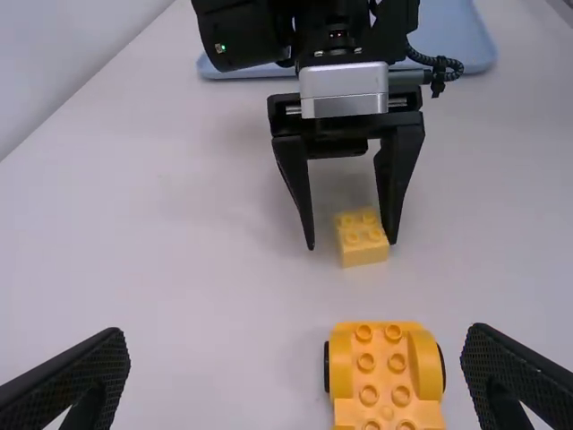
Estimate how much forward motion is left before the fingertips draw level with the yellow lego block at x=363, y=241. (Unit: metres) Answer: That'd be 0.14 m.
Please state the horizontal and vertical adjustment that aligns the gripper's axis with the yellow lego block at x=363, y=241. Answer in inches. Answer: Go 2 in right and 2 in down.
